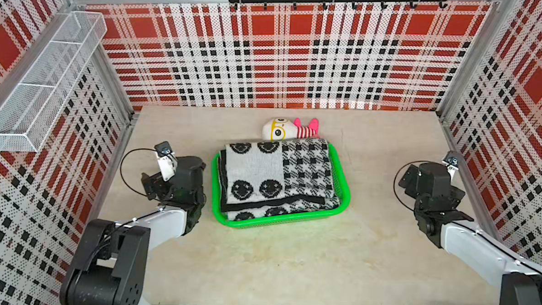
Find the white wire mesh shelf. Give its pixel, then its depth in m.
(24, 123), 0.696 m
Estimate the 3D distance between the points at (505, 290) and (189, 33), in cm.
97.5
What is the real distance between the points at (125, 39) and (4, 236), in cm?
63.3
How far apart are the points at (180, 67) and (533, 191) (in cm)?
109.2
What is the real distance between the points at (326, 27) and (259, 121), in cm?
40.6
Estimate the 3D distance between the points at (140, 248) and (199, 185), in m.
0.299
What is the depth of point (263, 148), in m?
0.970
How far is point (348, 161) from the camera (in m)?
1.109
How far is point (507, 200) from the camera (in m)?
0.956
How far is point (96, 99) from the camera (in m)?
1.086
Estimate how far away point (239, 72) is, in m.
1.163
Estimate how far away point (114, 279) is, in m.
0.460
